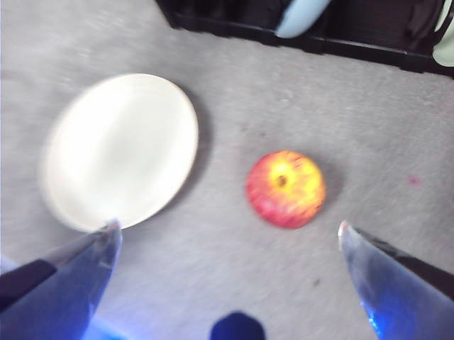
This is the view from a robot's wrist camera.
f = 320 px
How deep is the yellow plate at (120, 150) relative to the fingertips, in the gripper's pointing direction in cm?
approximately 27.5 centimeters

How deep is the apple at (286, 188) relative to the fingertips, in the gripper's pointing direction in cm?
approximately 13.6 centimeters

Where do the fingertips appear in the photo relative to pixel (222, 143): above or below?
below

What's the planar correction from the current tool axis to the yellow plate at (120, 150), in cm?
left: 14.2 centimeters, down: 5.3 centimeters

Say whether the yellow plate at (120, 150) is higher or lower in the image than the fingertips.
higher

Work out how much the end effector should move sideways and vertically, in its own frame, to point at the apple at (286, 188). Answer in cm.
right: 4.7 centimeters, down: 4.3 centimeters

